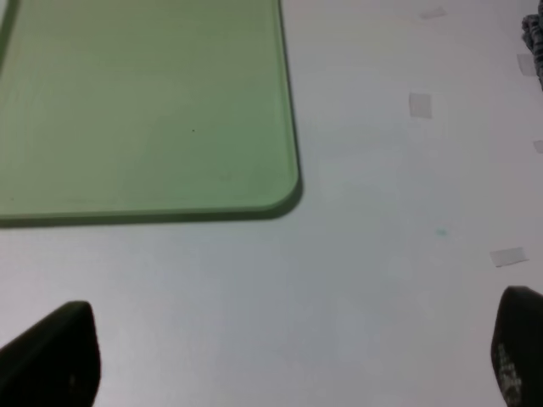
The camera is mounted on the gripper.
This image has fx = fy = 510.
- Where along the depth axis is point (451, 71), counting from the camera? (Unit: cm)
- 45.6 centimetres
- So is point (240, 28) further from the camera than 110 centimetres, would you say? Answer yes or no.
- no
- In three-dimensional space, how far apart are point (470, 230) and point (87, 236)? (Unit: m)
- 0.266 metres
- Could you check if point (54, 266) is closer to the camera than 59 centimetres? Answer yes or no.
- yes
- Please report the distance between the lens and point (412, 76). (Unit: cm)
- 45.0 centimetres
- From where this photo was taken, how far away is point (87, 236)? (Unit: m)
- 0.354 metres
